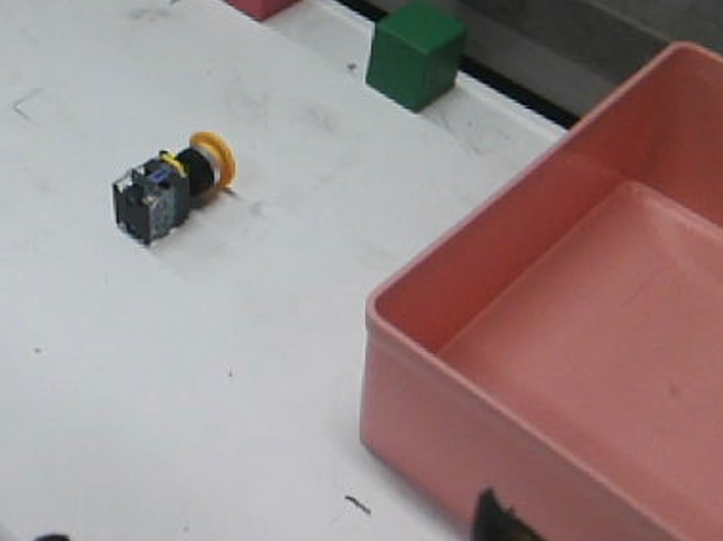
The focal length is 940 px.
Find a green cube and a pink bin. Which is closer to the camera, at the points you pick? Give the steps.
Green cube: pixel (417, 37), depth ≈ 64.8 cm
Pink bin: pixel (635, 350), depth ≈ 54.5 cm
Depths: 54.5 < 64.8
Closer: pink bin
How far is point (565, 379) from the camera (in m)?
0.529
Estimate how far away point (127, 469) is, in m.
0.479
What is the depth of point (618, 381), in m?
0.530
